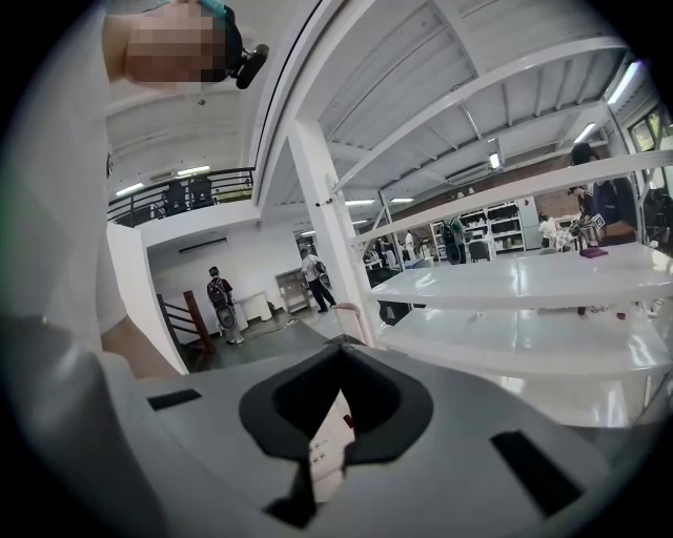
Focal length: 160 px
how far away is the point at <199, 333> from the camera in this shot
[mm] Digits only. 2319
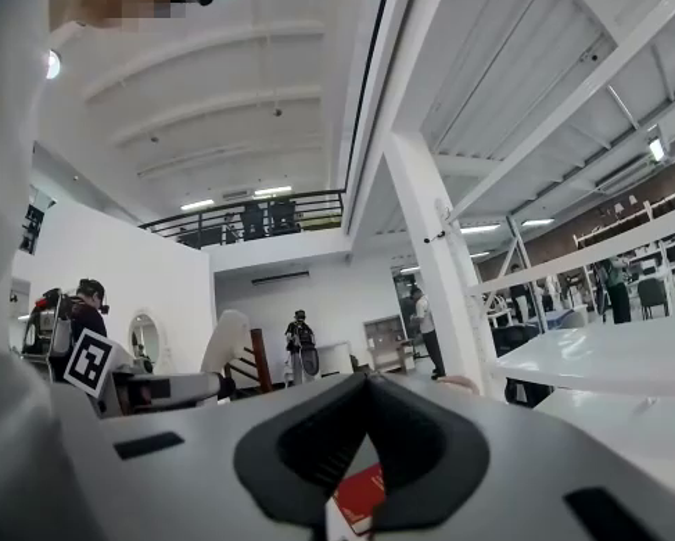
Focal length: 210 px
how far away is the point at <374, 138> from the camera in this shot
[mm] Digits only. 1641
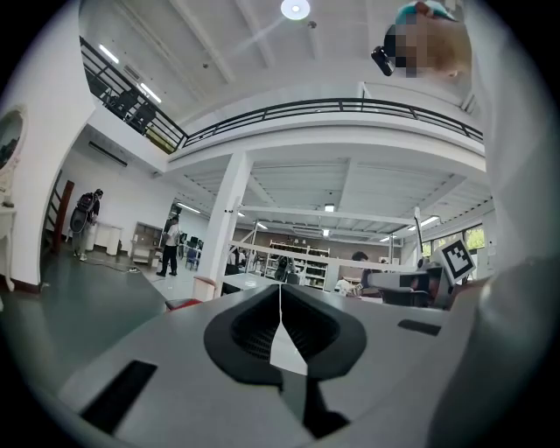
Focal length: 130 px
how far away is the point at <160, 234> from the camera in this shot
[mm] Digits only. 3437
